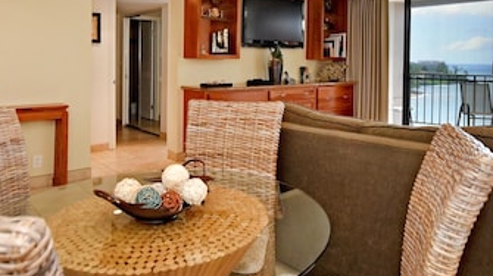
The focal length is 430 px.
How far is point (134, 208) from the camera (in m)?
1.26
